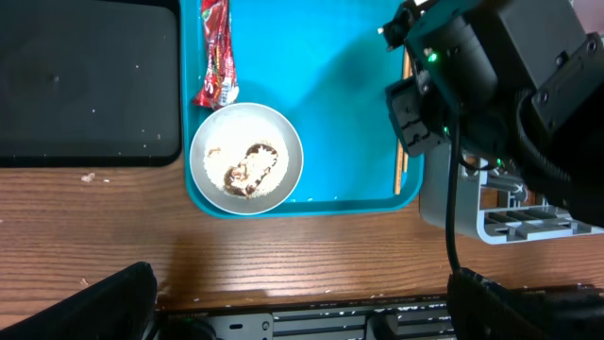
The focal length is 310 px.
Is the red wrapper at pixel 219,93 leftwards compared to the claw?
yes
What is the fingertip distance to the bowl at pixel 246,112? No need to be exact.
27 centimetres away.
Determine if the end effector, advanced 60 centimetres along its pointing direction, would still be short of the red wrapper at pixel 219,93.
no
